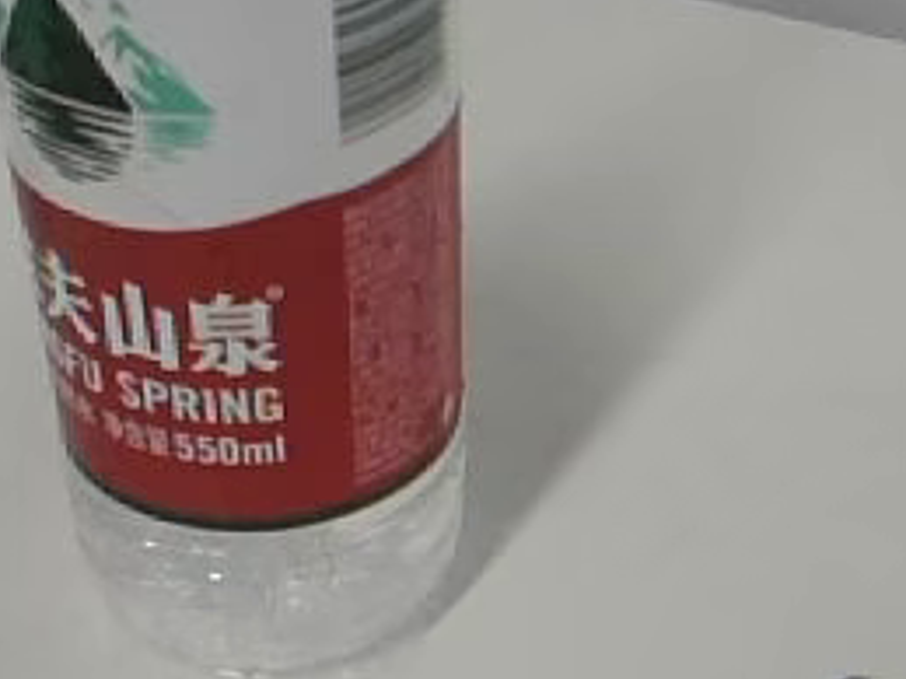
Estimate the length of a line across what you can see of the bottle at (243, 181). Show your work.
Physical size ≈ 6.2 cm
Edges: (15, 181), (459, 181)
Size in pixels = 459 − 15 = 444 px
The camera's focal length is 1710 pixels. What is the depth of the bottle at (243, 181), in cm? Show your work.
Depth = focal length × physical size / size in pixels = 1710 × 6.2 / 444 = 23.9 cm
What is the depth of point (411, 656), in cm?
28.2
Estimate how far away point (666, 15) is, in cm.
46.4
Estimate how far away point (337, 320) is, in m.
0.237
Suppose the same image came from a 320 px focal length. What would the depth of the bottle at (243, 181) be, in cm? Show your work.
Depth = focal length × physical size / size in pixels = 320 × 6.2 / 444 = 4.5 cm
